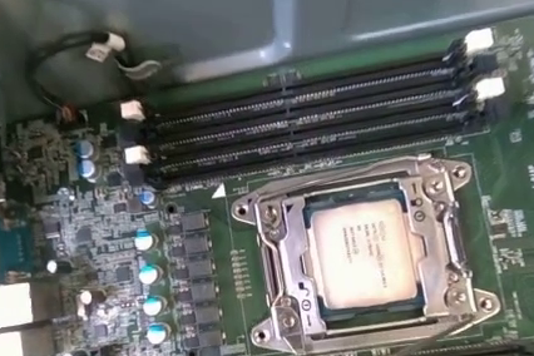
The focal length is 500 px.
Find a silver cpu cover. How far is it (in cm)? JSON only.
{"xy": [377, 247], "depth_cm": 20.4}
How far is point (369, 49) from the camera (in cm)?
21.7
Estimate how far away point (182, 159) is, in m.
0.23
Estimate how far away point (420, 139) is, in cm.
21.1
